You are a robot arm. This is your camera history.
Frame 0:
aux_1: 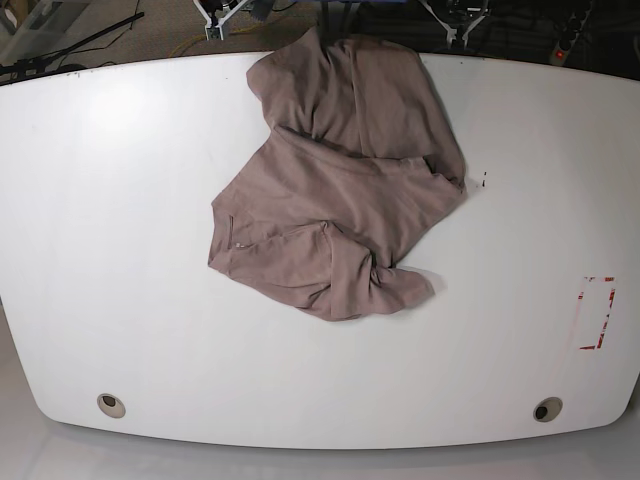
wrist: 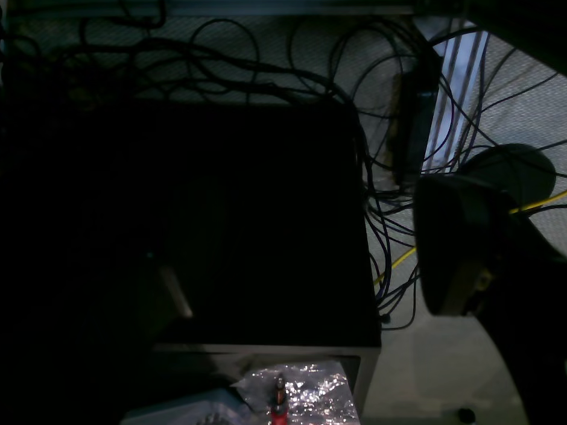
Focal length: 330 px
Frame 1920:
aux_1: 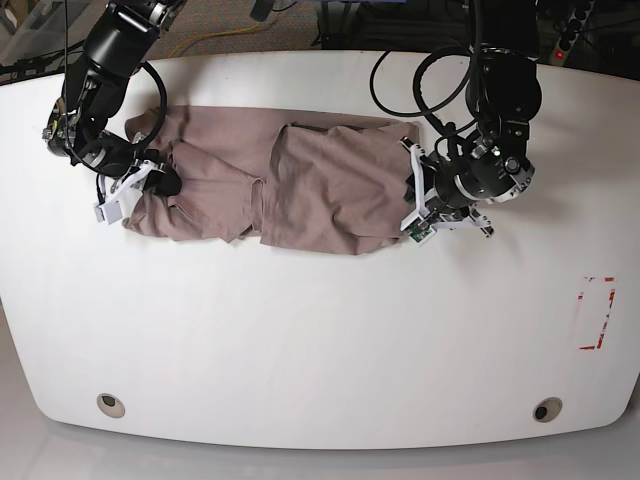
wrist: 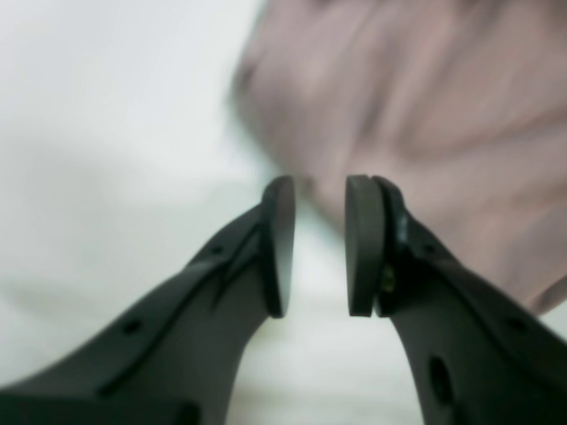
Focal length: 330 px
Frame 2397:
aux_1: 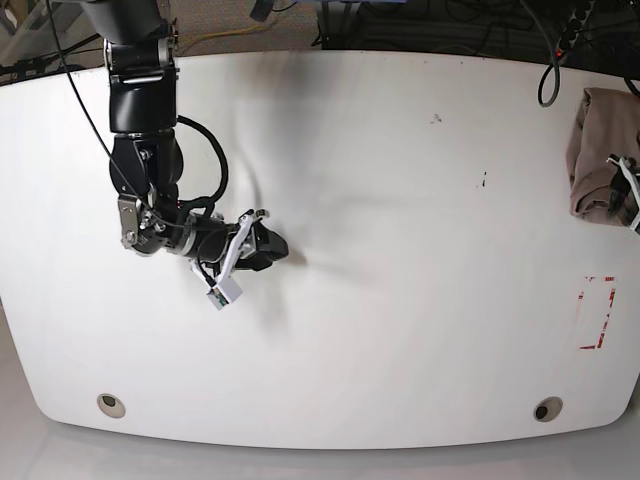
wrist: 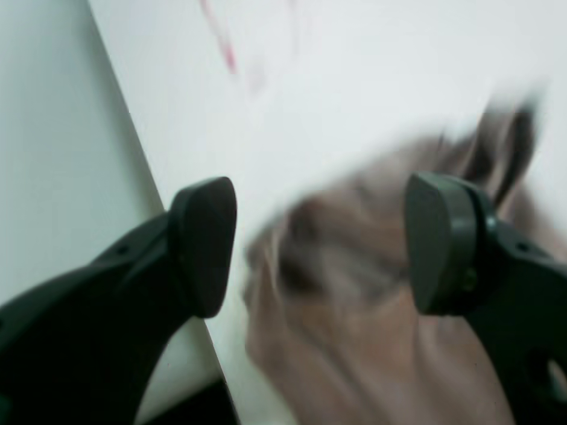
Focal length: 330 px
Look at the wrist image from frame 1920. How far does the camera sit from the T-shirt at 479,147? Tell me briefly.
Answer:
15.3 cm from the camera.
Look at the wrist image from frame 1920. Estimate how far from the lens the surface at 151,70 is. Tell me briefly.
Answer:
That's 18.4 cm.
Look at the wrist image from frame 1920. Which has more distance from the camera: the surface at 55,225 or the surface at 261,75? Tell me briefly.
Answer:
Looks like the surface at 55,225.
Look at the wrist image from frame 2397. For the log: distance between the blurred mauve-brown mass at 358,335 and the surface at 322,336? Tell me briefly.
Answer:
Close to 3.0 cm.
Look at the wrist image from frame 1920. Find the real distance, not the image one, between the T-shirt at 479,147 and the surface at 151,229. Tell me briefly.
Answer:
I'd say 17.9 cm.
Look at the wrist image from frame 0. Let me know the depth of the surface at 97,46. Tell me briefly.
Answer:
Close to 59.7 cm.
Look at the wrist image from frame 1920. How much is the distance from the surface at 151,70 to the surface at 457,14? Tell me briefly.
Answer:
Straight line: 15.8 cm.
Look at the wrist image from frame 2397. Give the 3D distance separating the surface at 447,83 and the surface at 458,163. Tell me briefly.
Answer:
Around 4.9 cm.
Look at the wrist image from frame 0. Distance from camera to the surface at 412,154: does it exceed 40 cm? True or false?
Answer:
True
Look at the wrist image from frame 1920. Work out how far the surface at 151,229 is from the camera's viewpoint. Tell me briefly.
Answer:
Roughly 19.3 cm.
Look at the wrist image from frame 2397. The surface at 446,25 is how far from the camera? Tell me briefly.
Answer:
Roughly 18.4 cm.
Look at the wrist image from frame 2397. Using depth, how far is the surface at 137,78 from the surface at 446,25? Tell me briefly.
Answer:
My estimate is 32.6 cm.
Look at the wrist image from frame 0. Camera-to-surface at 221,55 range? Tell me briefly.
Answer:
Approximately 56.6 cm.
